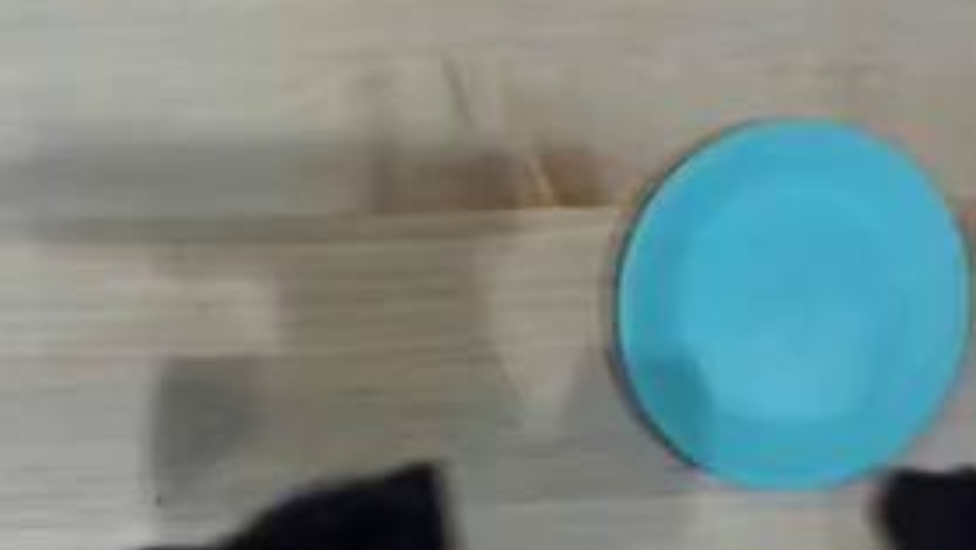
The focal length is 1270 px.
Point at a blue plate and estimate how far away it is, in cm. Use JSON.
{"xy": [792, 271], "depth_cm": 40.1}
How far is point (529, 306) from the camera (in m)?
0.40
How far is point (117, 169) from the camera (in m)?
0.38
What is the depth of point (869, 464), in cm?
40.7
